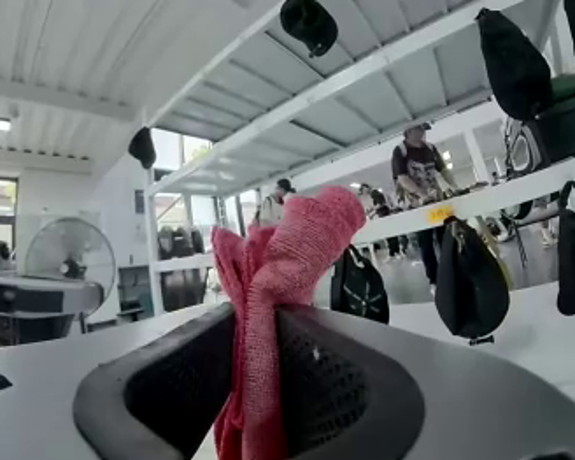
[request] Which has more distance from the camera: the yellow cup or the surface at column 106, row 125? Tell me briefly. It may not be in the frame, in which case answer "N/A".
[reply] N/A
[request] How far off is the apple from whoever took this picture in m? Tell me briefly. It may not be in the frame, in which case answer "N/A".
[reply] N/A
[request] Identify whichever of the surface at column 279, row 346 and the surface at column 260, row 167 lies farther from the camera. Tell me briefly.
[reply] The surface at column 260, row 167 is further.
